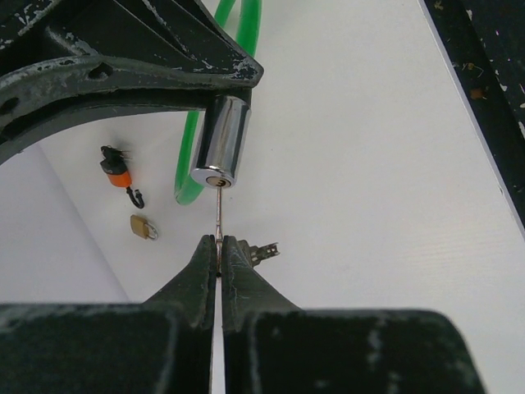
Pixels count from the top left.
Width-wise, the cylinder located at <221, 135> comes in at 2 cm.
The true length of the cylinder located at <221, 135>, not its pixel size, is 4 cm.
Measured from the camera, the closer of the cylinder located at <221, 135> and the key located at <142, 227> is the cylinder.
